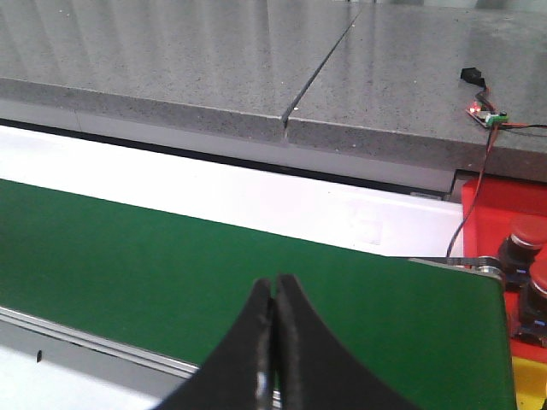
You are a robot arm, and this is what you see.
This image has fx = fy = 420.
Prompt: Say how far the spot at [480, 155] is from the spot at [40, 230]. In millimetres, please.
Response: Measured in 3D, the distance from the spot at [480, 155] to the spot at [40, 230] is 489 millimetres.

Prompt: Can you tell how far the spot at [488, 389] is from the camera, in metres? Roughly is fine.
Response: In camera coordinates, the spot at [488, 389] has a depth of 0.28 metres.

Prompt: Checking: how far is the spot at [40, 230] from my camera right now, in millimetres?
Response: The spot at [40, 230] appears at a camera distance of 430 millimetres.

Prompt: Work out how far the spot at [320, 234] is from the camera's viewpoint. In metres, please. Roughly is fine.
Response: The distance between the lens and the spot at [320, 234] is 0.51 metres.

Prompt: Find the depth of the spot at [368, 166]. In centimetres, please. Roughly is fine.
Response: From the viewpoint of this photo, the spot at [368, 166] is 57 centimetres away.

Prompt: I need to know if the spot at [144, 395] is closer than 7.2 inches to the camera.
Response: No.

